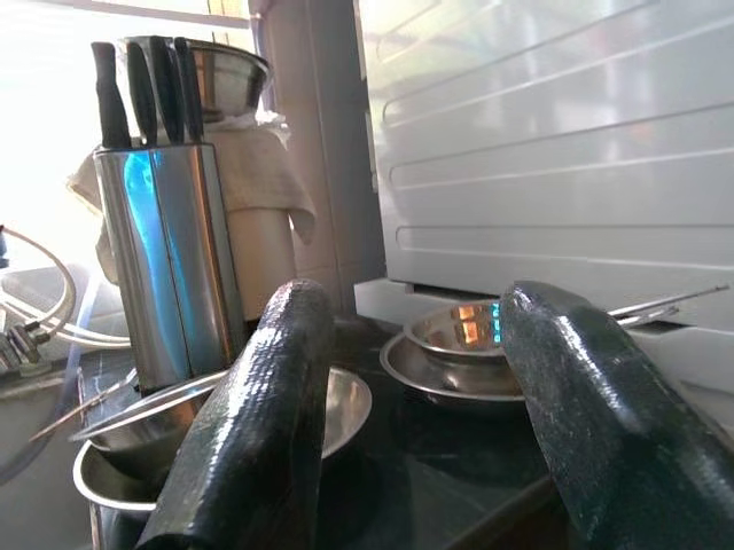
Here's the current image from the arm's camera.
Q1. the spot at pixel x=424, y=411 vs the steel knife block at pixel x=172, y=228, which is further away
A1. The steel knife block at pixel x=172, y=228.

Q2. the spot at pixel x=454, y=473 vs the spot at pixel x=491, y=54, which is further away
A2. The spot at pixel x=491, y=54.

Q3. the spot at pixel x=194, y=191 vs the spot at pixel x=712, y=394, which is further away
A3. The spot at pixel x=194, y=191.

Q4. What's the depth of the spot at pixel x=15, y=38 in this frame? No need to be exact.
A4. 0.59 metres.

Q5. Say the depth of the spot at pixel x=38, y=72. No need to be exact.
A5. 0.61 metres.

Q6. Distance between the steel knife block at pixel x=172, y=228 and the spot at pixel x=38, y=72 please
No need to be exact.
A6. 0.37 metres.

